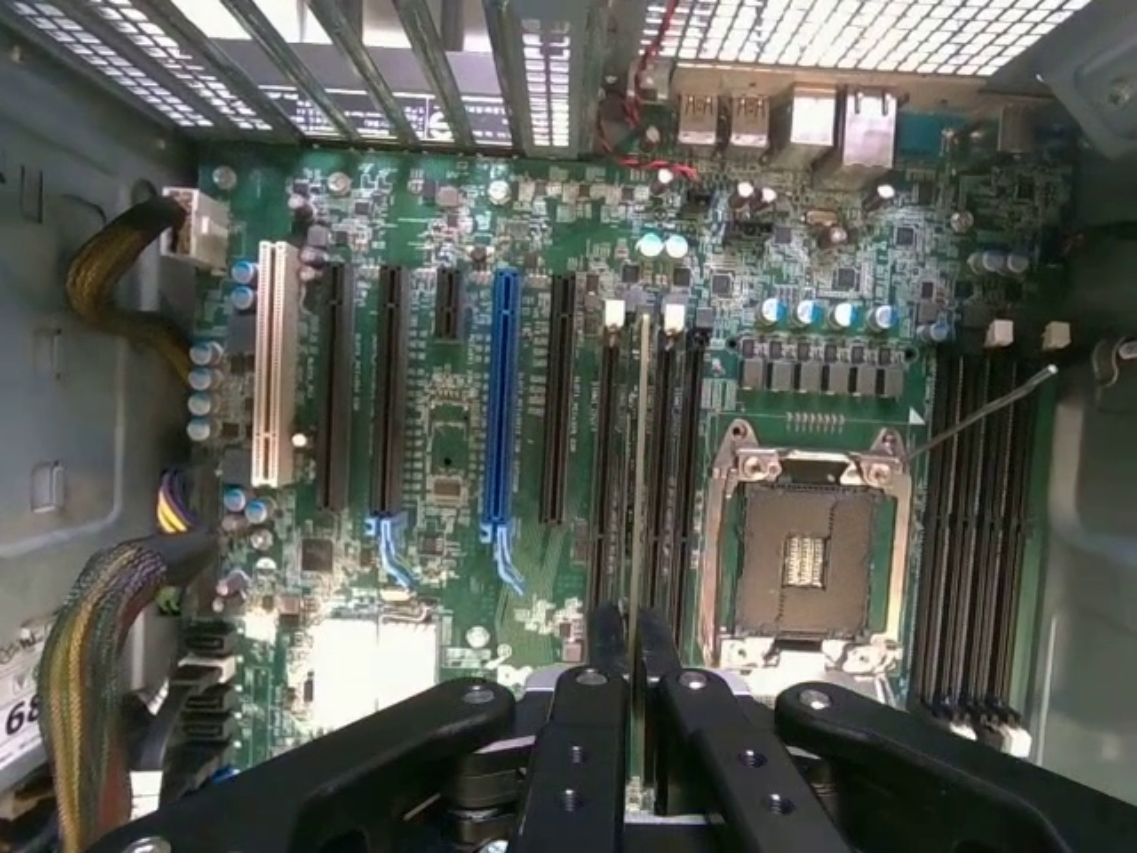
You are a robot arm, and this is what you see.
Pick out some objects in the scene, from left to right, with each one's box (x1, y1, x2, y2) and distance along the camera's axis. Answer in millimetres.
- multicolored cable bundle: [37, 526, 217, 853], 177 mm
- multicolored cable bundle: [66, 197, 190, 380], 185 mm
- multicolored cable bundle: [156, 469, 197, 533], 220 mm
- green motherboard: [195, 114, 1069, 766], 256 mm

